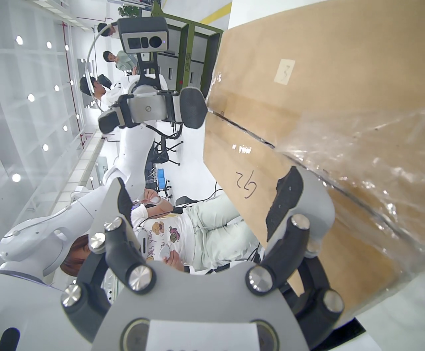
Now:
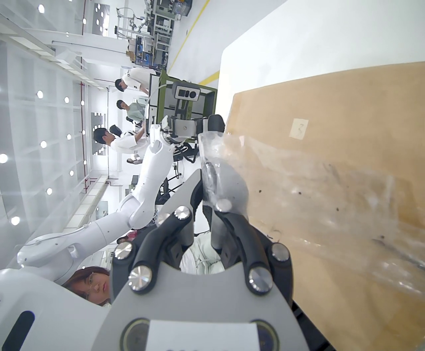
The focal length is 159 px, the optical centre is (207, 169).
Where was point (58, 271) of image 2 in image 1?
[47, 258]
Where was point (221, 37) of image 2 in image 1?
out of view
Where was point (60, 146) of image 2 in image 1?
[49, 99]
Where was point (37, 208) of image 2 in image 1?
[35, 165]
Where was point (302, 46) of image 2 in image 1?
out of view
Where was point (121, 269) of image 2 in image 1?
on the gripper
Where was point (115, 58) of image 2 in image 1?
out of view
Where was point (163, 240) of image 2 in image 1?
on the gripper
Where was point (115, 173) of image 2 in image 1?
hidden
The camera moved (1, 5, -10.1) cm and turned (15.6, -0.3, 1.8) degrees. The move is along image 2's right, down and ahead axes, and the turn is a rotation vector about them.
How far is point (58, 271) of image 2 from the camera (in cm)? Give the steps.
In image 1: (47, 258)
Lens distortion: too large to triangulate
Estimated depth ~ 38.3 cm
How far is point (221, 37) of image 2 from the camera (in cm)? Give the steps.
In image 1: out of view, so can't triangulate
Estimated depth ~ 207.8 cm
